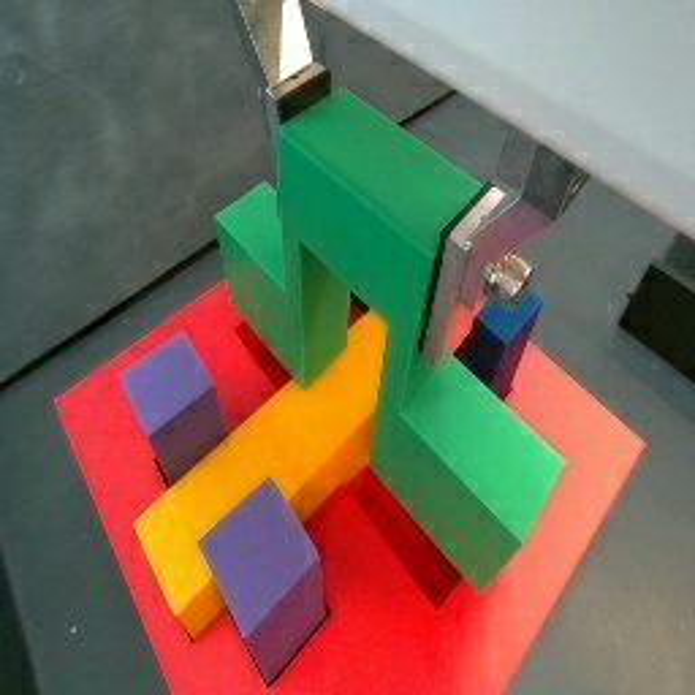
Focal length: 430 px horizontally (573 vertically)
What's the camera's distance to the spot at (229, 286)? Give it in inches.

9.1 inches

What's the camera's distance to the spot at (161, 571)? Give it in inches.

6.5 inches

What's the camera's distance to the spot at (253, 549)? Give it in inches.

5.5 inches

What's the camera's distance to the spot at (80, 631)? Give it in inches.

9.0 inches

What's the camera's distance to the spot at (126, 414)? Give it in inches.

9.1 inches

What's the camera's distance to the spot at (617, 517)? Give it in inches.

10.2 inches

